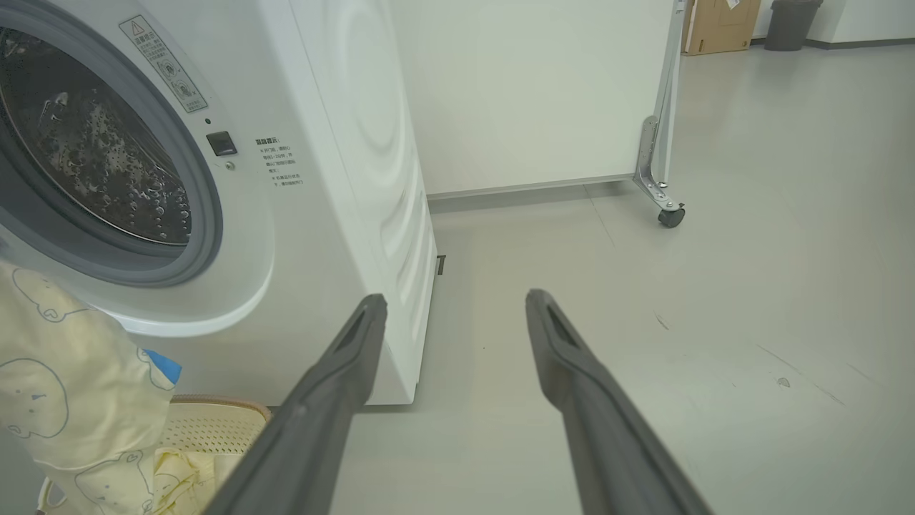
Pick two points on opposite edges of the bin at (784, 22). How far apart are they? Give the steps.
Real size ≈ 25.8 cm
Edges: (770, 20), (809, 27)
Apparent size = √((809 - 770)² + (27 - 20)²) = 40 px
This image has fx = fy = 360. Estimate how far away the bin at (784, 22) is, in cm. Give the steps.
Depth = focal length · real size / apparent size = 360 · 25.8 / 40 = 232.2 cm
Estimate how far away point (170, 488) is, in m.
0.437
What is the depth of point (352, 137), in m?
0.397
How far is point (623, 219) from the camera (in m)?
0.937
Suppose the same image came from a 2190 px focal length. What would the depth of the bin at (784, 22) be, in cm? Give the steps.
Depth = focal length · real size / apparent size = 2190 · 25.8 / 40 = 1412.5 cm
